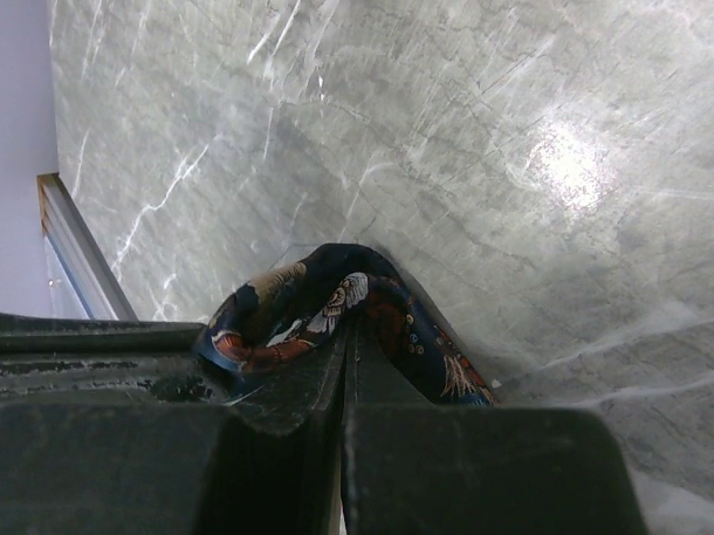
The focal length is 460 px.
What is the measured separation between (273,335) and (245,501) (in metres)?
0.070

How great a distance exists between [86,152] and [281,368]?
30.9cm

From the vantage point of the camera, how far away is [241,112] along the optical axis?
6.87 inches

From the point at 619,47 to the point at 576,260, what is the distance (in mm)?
42

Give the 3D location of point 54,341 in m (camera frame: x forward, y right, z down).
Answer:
(0.099, -0.065, 0.016)

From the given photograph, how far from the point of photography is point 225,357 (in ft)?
0.314

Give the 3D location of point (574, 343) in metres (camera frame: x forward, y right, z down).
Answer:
(0.104, 0.050, 0.017)

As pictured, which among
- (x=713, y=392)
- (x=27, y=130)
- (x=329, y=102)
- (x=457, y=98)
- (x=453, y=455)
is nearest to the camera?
(x=453, y=455)

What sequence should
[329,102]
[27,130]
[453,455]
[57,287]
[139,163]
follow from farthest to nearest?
[57,287]
[27,130]
[139,163]
[329,102]
[453,455]

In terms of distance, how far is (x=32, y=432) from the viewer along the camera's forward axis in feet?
0.109

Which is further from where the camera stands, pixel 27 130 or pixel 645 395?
pixel 27 130

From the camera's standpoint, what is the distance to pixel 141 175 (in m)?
0.266

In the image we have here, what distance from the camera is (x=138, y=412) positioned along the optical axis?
3.4 cm

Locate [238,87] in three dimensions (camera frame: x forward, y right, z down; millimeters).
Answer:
(172, -44, -67)

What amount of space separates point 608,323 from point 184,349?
94mm

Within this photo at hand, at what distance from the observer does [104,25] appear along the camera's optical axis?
0.801 feet

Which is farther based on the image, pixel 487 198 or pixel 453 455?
pixel 487 198

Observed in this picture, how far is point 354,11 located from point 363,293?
7.6 centimetres

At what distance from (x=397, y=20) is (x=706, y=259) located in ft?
0.285

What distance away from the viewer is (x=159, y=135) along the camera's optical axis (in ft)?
0.763

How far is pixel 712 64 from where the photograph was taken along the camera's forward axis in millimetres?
74

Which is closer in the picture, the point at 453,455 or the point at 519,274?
the point at 453,455

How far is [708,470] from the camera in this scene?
0.297 feet
